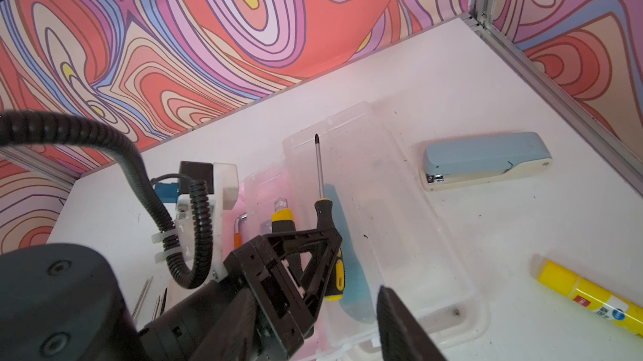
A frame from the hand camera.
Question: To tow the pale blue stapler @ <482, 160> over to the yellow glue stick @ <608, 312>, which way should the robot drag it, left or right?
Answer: Right

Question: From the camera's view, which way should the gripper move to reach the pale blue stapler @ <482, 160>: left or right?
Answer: Right

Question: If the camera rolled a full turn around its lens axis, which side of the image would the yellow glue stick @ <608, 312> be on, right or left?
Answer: Right

